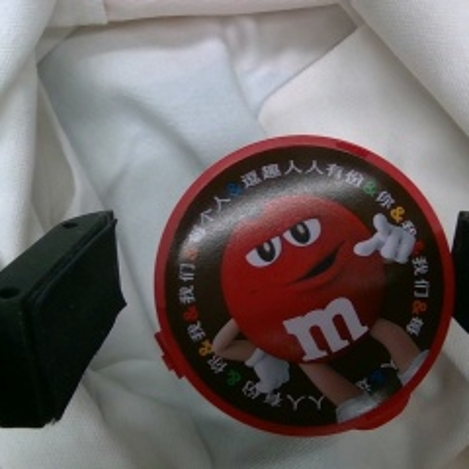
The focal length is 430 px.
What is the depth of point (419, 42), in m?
0.136
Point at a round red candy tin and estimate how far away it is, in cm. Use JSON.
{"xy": [305, 278], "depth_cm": 7.7}
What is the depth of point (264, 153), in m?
0.079
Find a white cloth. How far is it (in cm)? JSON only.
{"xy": [26, 122], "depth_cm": 13.3}
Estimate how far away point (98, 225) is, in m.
0.092
